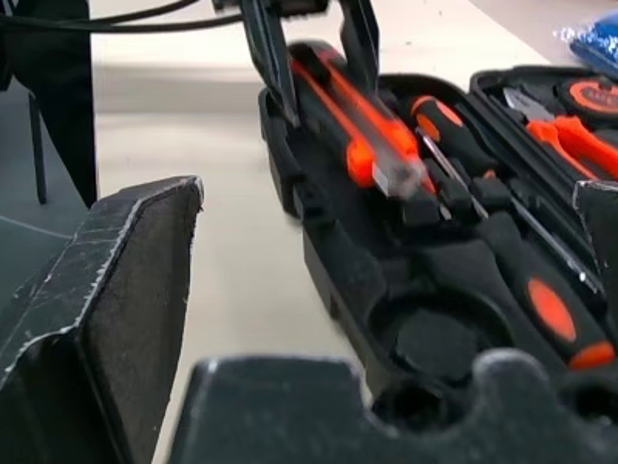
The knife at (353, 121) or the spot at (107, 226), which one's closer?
The spot at (107, 226).
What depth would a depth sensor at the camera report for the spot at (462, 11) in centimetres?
61.3 cm.
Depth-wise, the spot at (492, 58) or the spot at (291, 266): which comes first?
The spot at (291, 266).
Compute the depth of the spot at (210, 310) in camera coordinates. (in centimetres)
26.6 cm.
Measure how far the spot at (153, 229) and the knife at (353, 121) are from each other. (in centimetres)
23.6 cm.
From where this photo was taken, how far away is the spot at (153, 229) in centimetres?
7.9 cm.
